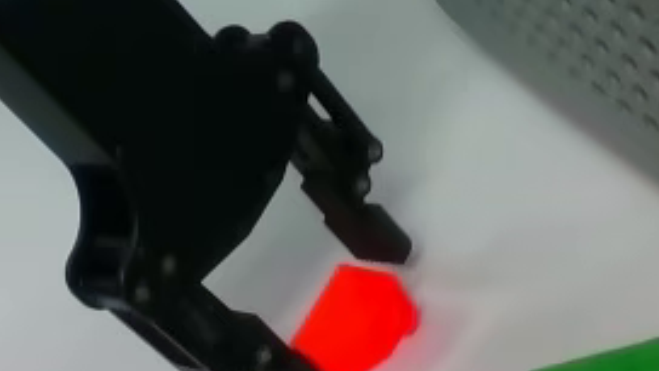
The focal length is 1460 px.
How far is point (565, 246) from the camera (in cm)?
39.5
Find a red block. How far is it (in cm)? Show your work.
Pixel: (357, 321)
Edge pixels: (311, 362), (399, 278)
Apparent size = √((399 - 311)² + (362 - 278)²) = 122 px
Physical size ≈ 3.3 cm
Distance from the camera = focal length · physical size / apparent size = 1460 · 3.3 / 122 = 39.5 cm
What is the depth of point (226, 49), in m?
0.357
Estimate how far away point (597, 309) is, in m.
0.374
